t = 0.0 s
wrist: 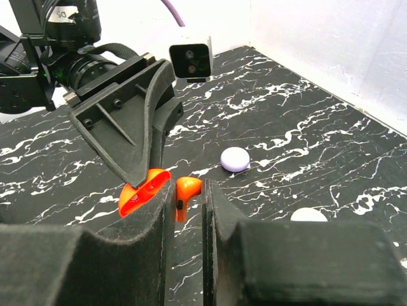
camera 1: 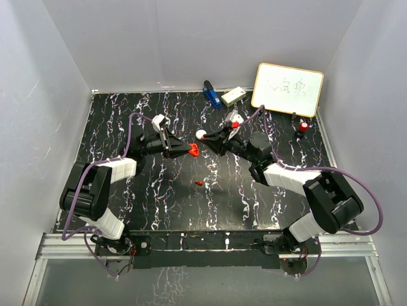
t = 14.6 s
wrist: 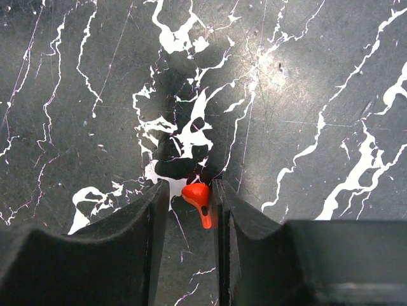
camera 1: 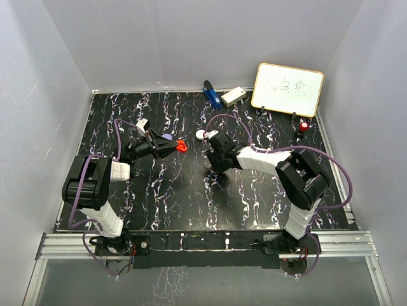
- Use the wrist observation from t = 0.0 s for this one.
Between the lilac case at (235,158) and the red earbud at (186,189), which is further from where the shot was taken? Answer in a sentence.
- The lilac case is farther.
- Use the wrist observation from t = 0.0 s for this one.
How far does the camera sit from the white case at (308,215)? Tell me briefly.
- Estimated at 339 mm.
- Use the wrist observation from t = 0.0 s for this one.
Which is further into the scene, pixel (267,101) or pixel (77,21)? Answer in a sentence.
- I think pixel (267,101).
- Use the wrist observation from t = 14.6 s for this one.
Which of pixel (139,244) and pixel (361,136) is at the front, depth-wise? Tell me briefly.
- Pixel (139,244), by the look of it.
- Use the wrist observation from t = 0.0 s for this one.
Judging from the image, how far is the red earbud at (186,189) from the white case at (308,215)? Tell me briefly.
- Approximately 258 mm.
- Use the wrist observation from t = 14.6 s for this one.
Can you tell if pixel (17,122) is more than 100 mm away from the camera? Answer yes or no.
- Yes
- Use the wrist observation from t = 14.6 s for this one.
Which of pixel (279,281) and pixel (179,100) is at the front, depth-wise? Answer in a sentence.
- The closer one is pixel (279,281).
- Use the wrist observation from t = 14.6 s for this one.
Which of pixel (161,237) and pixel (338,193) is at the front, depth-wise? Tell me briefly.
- Going with pixel (161,237).
